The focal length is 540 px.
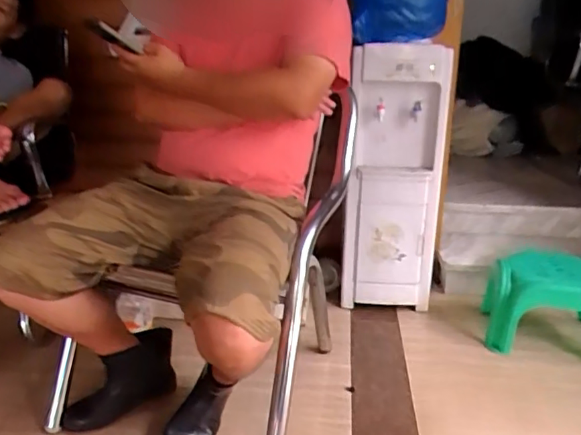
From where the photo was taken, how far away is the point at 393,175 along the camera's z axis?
1.640 metres

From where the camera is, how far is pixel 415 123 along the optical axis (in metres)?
1.710

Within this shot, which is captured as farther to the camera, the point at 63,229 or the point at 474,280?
the point at 474,280

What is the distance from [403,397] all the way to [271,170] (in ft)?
2.182

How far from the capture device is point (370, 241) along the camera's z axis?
5.592 ft

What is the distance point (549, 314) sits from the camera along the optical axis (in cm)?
182.7

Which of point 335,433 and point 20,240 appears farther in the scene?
point 335,433

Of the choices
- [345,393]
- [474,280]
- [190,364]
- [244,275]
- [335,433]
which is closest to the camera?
[244,275]

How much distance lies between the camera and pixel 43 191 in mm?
1426

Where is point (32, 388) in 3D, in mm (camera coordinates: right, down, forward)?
(-654, 434, 1369)

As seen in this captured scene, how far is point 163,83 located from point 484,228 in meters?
1.650

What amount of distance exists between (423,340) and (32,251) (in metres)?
1.127

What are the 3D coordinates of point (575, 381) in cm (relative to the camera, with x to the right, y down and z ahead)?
(79.3, 45.5, 149.7)

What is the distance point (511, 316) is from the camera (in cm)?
155.2

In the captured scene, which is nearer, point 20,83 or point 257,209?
point 257,209

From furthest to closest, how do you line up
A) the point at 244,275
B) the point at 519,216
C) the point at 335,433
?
the point at 519,216
the point at 335,433
the point at 244,275

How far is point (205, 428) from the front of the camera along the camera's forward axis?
1156mm

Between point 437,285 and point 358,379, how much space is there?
27.38 inches

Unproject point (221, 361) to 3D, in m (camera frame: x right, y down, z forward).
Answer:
(-0.110, 0.229, 0.861)

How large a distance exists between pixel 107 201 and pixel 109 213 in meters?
0.024

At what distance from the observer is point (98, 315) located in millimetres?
1148

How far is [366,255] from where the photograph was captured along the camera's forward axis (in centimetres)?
172.6

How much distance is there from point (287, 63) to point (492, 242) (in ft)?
5.427
